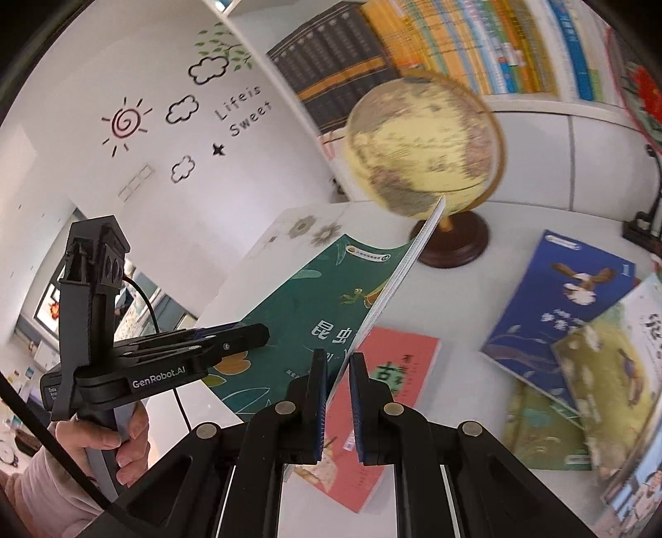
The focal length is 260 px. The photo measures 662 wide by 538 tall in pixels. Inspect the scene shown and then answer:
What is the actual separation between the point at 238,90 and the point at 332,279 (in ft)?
6.014

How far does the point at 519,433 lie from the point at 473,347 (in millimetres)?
118

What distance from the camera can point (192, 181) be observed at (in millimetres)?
1232

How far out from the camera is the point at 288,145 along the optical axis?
162.8 cm

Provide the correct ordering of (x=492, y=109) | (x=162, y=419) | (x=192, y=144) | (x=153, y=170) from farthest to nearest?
1. (x=192, y=144)
2. (x=153, y=170)
3. (x=162, y=419)
4. (x=492, y=109)

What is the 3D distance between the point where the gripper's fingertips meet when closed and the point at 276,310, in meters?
0.093

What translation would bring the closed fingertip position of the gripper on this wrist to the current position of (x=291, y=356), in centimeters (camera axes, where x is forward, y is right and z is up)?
(4.3, -3.1, -0.8)

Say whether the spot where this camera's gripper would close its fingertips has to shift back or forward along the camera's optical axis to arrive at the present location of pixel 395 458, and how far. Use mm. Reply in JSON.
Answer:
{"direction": "back", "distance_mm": 68}

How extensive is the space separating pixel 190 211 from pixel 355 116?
1.385 metres

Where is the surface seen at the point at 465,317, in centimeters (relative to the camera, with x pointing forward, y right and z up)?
(29.3, 16.6, -3.0)

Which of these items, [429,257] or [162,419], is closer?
[429,257]

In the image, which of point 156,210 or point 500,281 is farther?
point 156,210

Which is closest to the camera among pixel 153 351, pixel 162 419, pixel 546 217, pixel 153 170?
pixel 153 351

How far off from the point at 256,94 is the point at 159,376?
1.948m

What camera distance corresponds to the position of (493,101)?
23.4cm

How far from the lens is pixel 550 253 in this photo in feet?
0.821

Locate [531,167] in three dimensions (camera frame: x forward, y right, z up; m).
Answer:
(0.278, 0.315, 0.202)

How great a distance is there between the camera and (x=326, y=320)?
0.176 meters

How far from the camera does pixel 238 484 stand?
4.4 centimetres

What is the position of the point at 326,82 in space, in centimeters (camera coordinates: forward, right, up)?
(35.9, -1.5, 39.7)

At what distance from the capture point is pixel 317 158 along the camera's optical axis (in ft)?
6.035

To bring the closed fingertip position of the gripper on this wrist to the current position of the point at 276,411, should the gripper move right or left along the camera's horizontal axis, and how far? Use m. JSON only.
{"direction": "left", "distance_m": 0.020}

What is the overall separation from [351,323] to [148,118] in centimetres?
165.5

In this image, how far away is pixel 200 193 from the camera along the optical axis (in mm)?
1287

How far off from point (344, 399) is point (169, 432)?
450 mm

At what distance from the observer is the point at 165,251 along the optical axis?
4.035 ft

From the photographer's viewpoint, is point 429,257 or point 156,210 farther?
point 156,210
